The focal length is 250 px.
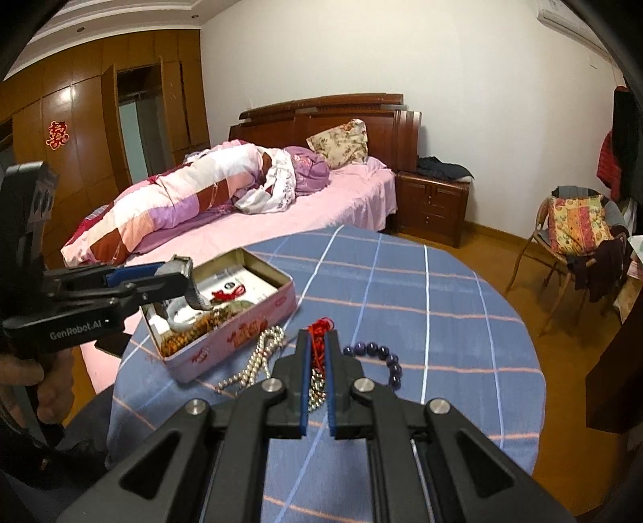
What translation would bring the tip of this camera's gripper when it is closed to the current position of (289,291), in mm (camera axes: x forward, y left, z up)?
(192, 33, 16)

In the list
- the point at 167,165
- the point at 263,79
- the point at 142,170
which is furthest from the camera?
the point at 142,170

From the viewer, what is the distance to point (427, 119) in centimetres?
149.3

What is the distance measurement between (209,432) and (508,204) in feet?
7.277

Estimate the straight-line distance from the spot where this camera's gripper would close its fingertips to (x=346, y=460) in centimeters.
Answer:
13.8

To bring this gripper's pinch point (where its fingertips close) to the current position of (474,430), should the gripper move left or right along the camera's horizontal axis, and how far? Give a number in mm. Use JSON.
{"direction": "right", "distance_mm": 43}

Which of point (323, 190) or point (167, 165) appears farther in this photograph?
point (167, 165)

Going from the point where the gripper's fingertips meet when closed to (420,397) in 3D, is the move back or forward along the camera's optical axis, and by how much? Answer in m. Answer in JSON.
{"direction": "forward", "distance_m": 0.087}

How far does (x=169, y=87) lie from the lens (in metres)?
1.925

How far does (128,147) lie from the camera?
240.3 cm

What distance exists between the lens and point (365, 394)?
0.224 ft

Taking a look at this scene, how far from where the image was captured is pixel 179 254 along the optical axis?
32.03 inches

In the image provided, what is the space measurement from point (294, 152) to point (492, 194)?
1.556 meters

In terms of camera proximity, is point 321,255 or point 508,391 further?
point 321,255

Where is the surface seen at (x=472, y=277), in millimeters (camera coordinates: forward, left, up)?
(351, -265, -4)

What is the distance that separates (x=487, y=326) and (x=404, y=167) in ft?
5.356

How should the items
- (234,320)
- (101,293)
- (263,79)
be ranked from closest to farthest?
1. (101,293)
2. (234,320)
3. (263,79)

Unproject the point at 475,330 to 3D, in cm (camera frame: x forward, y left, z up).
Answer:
(26.7, -21.2, -7.3)

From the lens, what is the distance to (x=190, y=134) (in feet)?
8.245

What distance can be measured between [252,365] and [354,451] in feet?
0.487

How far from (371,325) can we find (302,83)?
2.402 metres

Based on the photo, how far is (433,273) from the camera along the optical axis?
0.372 meters

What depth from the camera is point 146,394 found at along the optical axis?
21.8 centimetres

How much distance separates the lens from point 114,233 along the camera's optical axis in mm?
747

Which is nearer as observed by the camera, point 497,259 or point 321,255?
point 321,255

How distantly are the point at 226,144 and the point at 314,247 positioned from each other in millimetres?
913

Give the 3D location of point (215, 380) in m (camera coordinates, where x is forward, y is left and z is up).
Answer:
(0.253, 0.114, -0.122)
